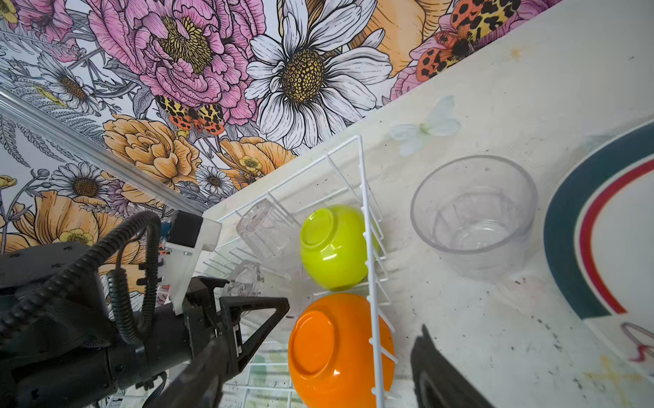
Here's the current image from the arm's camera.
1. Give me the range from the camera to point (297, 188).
52.3 centimeters
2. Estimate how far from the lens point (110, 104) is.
56.5 centimeters
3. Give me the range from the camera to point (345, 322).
21.3 centimeters
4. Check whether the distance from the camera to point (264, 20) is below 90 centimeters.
yes
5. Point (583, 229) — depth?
18.1 centimeters
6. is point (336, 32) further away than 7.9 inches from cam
yes
